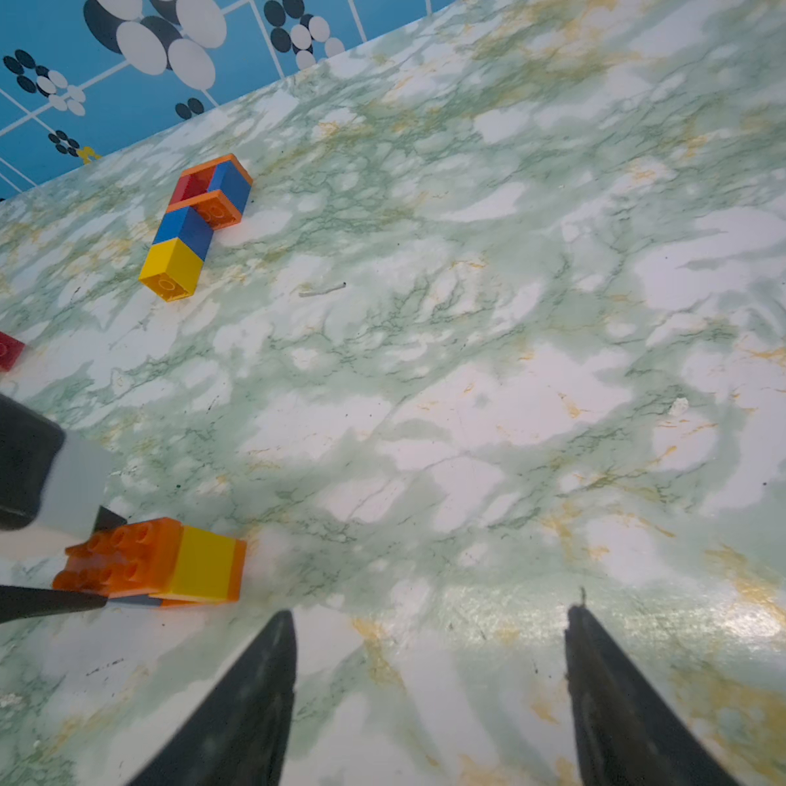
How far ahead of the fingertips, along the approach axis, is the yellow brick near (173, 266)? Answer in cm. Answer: 32.9cm
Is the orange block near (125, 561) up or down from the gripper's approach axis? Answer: Down
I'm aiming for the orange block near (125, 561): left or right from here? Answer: Left
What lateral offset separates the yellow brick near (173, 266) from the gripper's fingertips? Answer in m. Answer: Left: 0.226m
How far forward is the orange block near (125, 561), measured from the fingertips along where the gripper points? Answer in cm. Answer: 9.6cm
